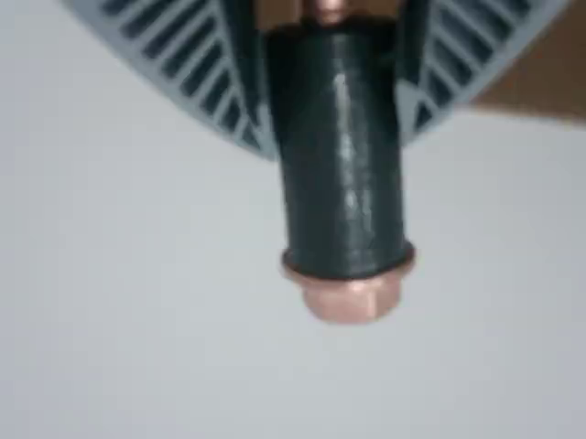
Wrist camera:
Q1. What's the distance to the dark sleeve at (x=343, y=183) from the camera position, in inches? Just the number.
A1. 4.6

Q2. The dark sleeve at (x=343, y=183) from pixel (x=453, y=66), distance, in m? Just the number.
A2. 0.040

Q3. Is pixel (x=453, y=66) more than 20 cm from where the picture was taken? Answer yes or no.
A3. no

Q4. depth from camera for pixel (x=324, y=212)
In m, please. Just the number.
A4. 0.121

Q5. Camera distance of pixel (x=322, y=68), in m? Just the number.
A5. 0.110

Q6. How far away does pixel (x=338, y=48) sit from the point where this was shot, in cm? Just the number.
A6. 10.9

